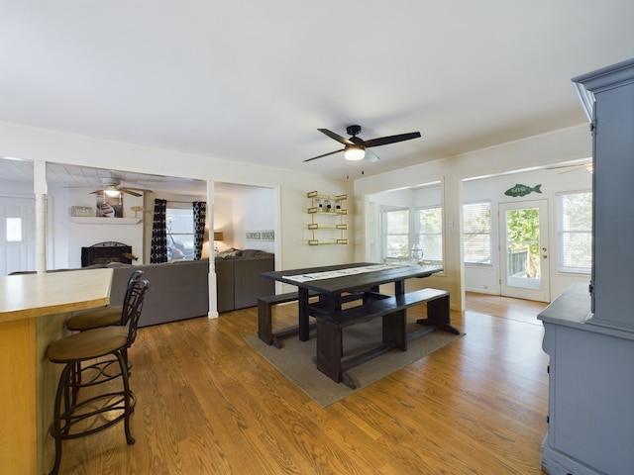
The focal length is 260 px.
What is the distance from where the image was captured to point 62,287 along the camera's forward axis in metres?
1.59

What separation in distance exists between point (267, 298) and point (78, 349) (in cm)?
183

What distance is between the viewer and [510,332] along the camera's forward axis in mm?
3170

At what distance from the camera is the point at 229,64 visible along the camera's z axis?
1860mm

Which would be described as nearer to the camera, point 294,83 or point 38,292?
point 38,292

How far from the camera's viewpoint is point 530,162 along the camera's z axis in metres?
3.33

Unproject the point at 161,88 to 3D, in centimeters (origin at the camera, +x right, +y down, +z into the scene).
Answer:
(-126, -121, 214)

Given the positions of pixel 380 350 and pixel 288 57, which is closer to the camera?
pixel 288 57

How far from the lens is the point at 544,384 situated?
81.3 inches

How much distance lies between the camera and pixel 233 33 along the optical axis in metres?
1.58

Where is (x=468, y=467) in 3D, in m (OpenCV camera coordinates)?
(0.77, 1.17, 1.34)

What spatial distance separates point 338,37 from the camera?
161 centimetres

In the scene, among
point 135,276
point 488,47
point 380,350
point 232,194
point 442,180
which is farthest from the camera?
point 232,194

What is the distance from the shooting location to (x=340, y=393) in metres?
2.01

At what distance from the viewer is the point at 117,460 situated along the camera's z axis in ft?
4.66

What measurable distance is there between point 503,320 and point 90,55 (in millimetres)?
5082

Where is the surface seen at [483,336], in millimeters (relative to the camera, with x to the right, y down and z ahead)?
(1941, 1158, 3064)

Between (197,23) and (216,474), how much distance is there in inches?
95.6

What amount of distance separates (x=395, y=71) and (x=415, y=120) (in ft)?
3.07

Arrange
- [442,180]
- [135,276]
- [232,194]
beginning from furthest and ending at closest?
1. [232,194]
2. [442,180]
3. [135,276]

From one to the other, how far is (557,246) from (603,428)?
14.6 ft

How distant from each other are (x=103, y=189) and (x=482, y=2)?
6594 mm
